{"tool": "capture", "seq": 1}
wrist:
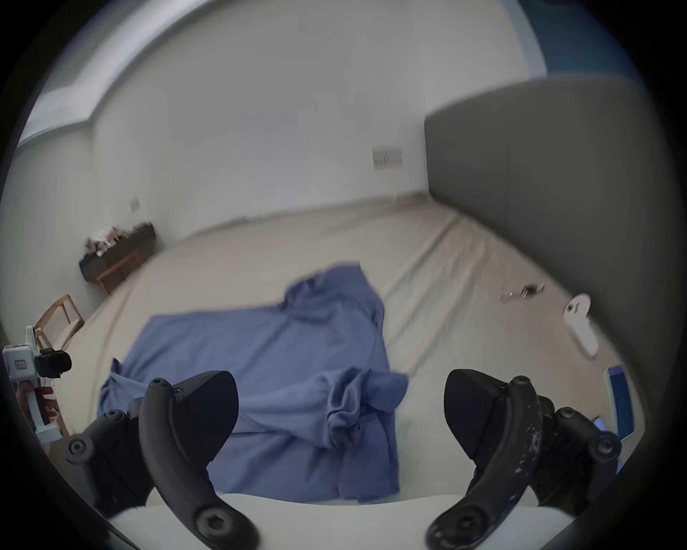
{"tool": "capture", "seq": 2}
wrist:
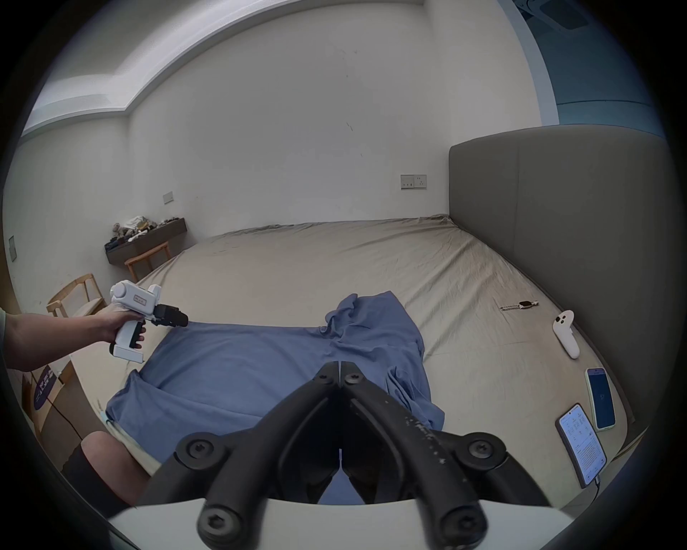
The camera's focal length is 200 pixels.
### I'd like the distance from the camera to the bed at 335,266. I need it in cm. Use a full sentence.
Seen from the camera, the bed at 335,266 lies at a depth of 73.0 cm.

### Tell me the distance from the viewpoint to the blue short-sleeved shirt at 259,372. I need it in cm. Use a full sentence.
The blue short-sleeved shirt at 259,372 is at a depth of 33.5 cm.

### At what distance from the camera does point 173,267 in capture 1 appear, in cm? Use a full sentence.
Relative to the camera, point 173,267 in capture 1 sits at a depth of 78.9 cm.

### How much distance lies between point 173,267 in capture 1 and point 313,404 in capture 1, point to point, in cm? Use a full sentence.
A straight line from point 173,267 in capture 1 to point 313,404 in capture 1 would be 102.3 cm long.

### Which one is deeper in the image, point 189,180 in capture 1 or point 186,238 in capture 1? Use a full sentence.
Out of point 186,238 in capture 1 and point 189,180 in capture 1, the one further from the camera is point 186,238 in capture 1.

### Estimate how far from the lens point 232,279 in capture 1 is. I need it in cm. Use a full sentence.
The camera depth at point 232,279 in capture 1 is 57.6 cm.

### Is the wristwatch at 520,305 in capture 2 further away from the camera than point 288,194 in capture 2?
No

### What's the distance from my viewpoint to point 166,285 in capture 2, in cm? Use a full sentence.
The photo places point 166,285 in capture 2 at a depth of 74.0 cm.

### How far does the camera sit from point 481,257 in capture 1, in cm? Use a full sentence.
From where the picture was taken, point 481,257 in capture 1 is about 47.7 cm away.

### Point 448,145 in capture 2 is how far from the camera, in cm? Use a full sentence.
Point 448,145 in capture 2 appears at a camera distance of 104.7 cm.

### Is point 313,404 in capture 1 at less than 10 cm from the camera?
No

